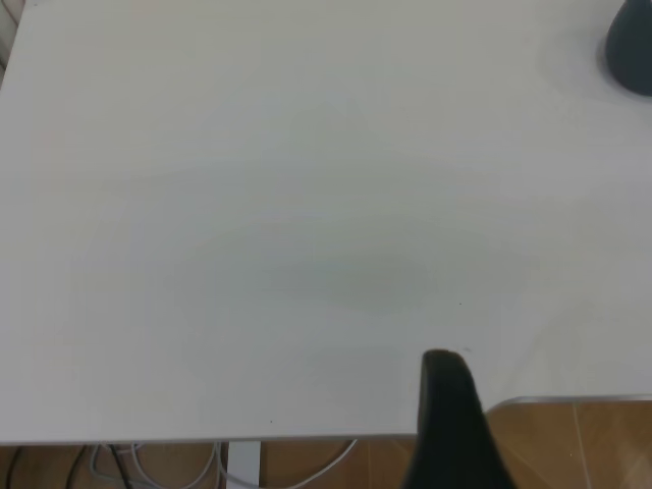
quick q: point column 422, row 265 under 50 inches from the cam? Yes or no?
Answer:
Yes
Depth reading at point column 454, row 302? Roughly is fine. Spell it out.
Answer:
Nineteen inches
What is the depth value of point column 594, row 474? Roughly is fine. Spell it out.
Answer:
Forty-eight inches
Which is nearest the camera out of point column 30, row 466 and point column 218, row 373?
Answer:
Point column 218, row 373
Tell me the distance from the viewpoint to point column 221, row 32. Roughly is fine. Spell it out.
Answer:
Twenty-four inches
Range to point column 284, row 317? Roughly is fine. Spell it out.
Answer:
Nineteen inches
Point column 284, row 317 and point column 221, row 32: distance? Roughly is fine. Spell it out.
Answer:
Twelve inches
